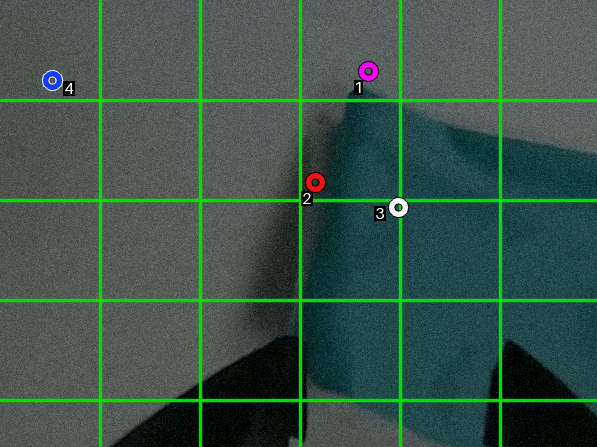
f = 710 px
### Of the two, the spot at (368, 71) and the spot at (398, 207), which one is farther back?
My answer is the spot at (368, 71).

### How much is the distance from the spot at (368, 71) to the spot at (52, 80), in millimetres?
Best guess: 147 millimeters.

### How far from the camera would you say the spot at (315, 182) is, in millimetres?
The spot at (315, 182) sits about 329 millimeters away.

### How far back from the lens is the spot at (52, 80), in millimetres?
Roughly 330 millimeters from the viewpoint.

